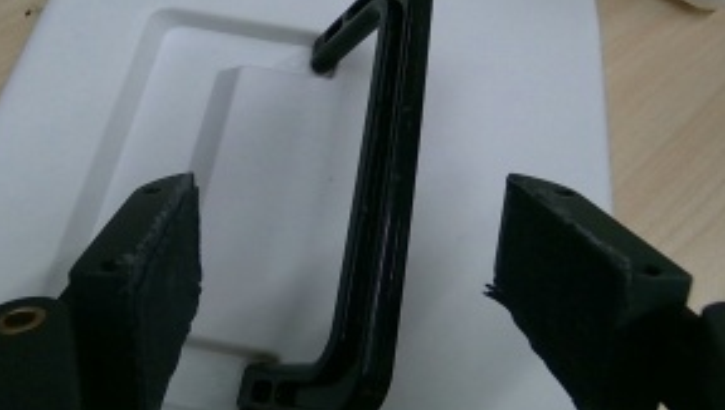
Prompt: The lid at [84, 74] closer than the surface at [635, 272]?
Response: No.

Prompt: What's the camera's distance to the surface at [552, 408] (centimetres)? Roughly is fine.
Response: 14 centimetres.

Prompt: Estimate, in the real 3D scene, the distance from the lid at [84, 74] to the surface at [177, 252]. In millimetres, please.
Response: 98 millimetres.

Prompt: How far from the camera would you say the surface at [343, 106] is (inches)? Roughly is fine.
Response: 6 inches.

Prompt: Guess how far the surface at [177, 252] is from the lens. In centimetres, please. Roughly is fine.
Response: 8 centimetres.

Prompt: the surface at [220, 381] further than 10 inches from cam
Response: No.

